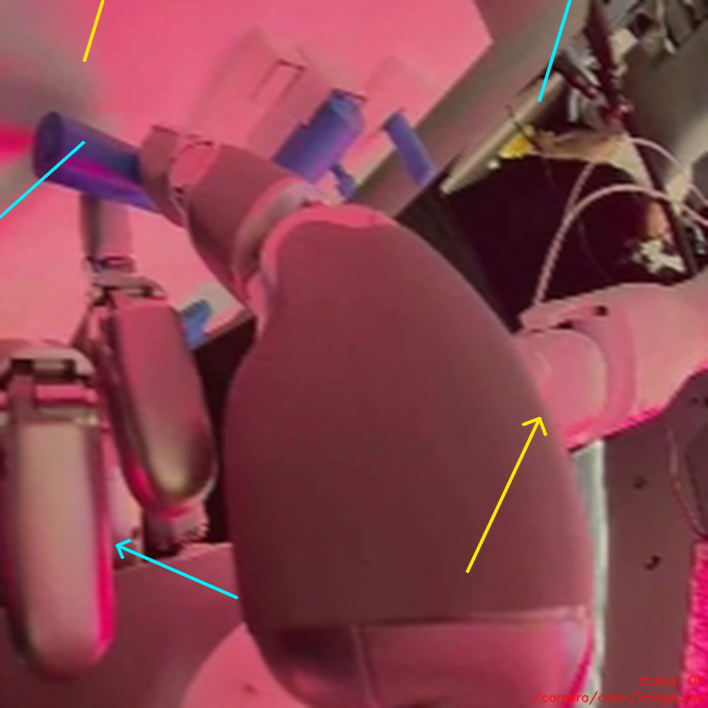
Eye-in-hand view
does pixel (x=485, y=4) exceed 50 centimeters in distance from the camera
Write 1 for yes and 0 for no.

0

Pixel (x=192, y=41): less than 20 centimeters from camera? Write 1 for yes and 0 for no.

1

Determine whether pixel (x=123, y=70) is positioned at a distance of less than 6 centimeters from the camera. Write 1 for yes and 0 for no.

0

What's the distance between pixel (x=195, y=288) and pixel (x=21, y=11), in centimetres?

24.4 centimeters

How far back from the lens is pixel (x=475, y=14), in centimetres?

25.9 centimeters

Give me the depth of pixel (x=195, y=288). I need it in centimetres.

30.1 centimeters

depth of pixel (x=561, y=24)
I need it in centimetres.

48.2 centimeters

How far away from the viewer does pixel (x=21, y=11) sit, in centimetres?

6.3 centimeters

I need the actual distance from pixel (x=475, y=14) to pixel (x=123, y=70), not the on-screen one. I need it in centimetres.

24.4 centimeters

